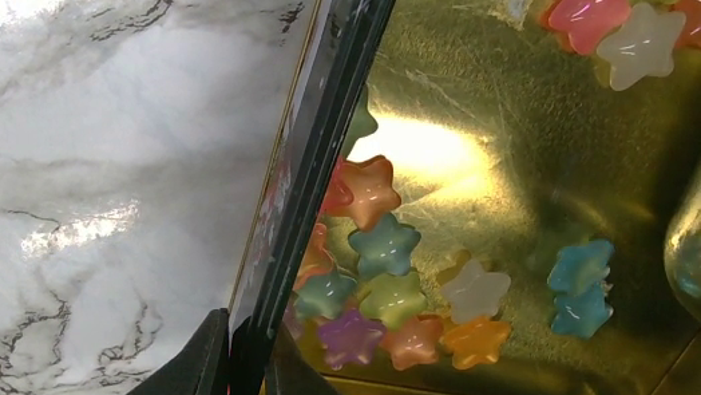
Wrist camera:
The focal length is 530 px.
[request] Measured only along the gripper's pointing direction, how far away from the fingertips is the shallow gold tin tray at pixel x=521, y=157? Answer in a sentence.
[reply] Along where the gripper points, the separation between its tips and the shallow gold tin tray at pixel x=521, y=157 is 39 millimetres.
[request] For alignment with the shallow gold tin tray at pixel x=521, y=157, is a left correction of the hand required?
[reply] Nope
